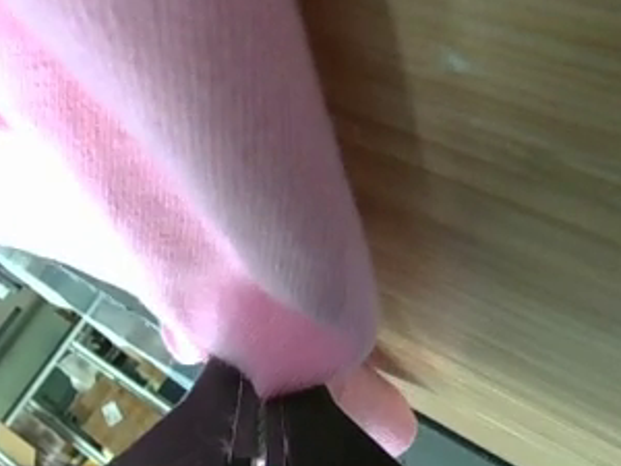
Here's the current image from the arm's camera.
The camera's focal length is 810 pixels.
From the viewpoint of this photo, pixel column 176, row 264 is 10.0 cm away.
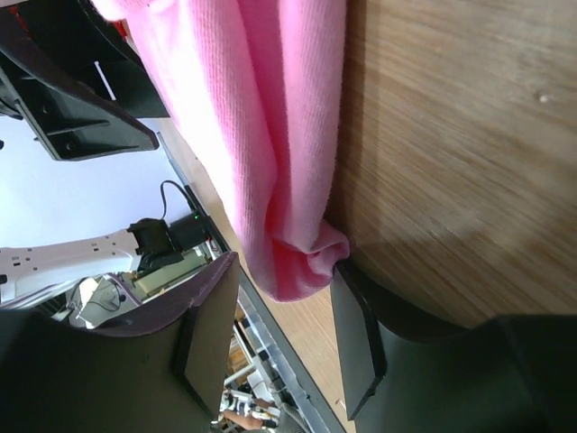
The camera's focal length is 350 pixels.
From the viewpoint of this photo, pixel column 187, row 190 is 75.7 cm away.
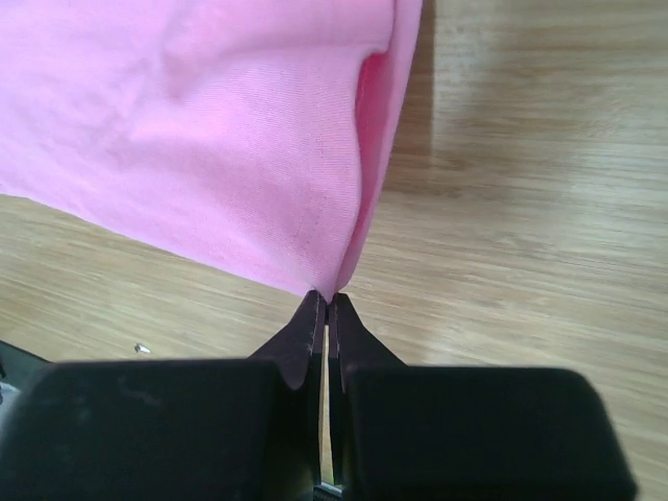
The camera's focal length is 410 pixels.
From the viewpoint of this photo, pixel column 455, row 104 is 14.7 cm away.
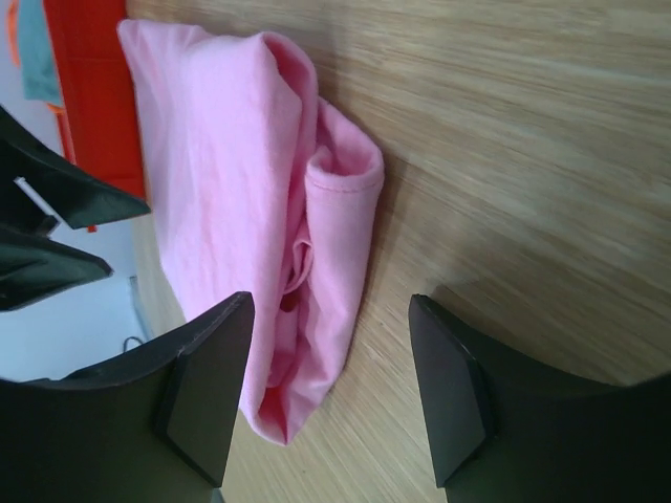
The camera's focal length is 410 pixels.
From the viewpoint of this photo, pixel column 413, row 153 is 14.0 cm away.
